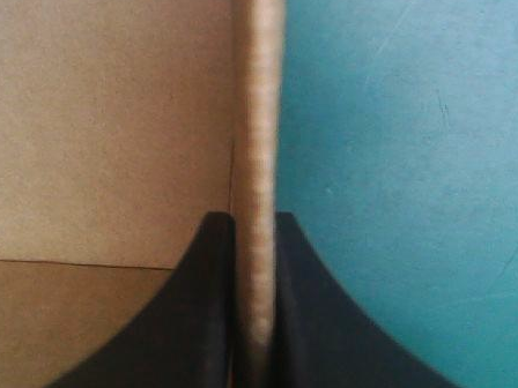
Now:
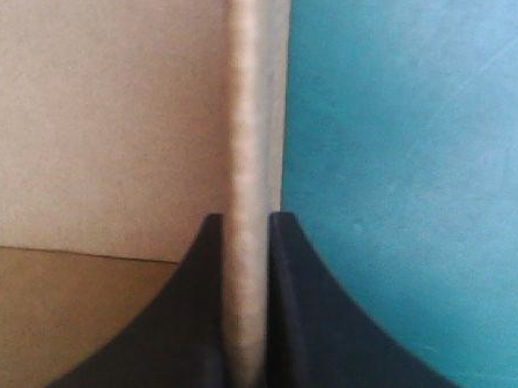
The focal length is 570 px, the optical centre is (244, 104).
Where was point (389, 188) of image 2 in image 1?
[346, 149]
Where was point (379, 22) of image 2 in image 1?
[300, 8]
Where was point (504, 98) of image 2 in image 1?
[421, 48]
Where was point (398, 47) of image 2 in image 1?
[321, 26]
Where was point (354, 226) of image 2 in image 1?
[325, 190]
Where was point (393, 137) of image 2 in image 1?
[338, 104]
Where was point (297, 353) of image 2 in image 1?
on the gripper
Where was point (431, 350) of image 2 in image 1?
[420, 284]
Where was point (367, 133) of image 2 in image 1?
[315, 105]
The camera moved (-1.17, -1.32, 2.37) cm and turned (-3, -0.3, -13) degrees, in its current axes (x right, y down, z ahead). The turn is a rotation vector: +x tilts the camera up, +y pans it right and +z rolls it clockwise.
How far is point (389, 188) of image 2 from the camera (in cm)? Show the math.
Same point in image 1: (346, 149)
Lens distortion: small
With the camera's turn undone = (346, 149) rotated by (3, 0.3, 13) degrees = (339, 141)
Parallax in x = 339 - 389 = -50 px
Pixels from centre = 339 - 244 = 95 px
Depth = (focal length * move right - pixels from centre * move ahead) / parallax = (570 * (-1.17) - 95 * 2.37) / (-50) = (-666.9 - 225.15) / (-50) = -892.05 / (-50) = 17.8 cm
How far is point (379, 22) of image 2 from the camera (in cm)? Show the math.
Same point in image 1: (300, 8)
Lens distortion: small
With the camera's turn undone = (300, 8) rotated by (3, 0.3, 13) degrees = (327, -7)
Parallax in x = 327 - 379 = -52 px
Pixels from centre = 327 - 244 = 83 px
Depth = (focal length * move right - pixels from centre * move ahead) / parallax = (570 * (-1.17) - 83 * 2.37) / (-52) = (-666.9 - 196.71) / (-52) = -863.61 / (-52) = 16.6 cm
